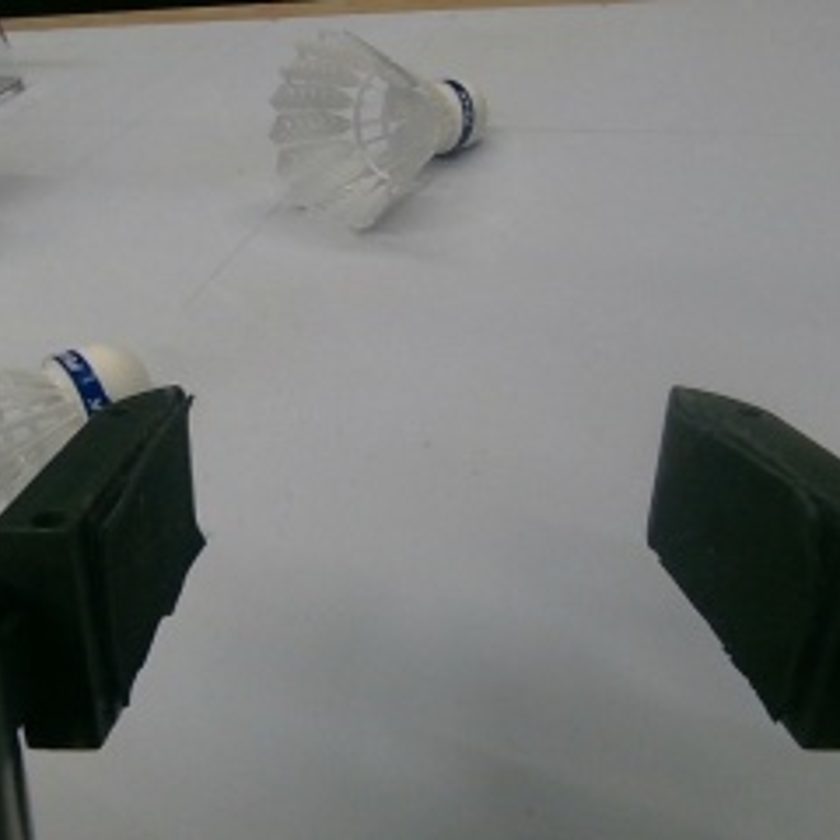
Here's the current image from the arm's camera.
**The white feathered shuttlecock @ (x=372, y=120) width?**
5.8 cm wide.

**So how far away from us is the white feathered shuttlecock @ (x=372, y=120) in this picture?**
About 26.0 cm from the camera.

